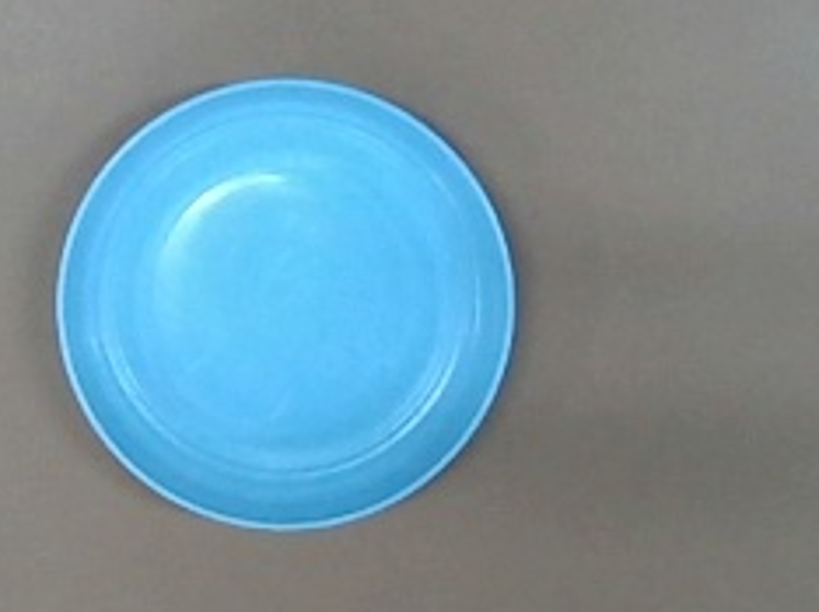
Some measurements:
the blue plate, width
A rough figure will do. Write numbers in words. Eight inches.
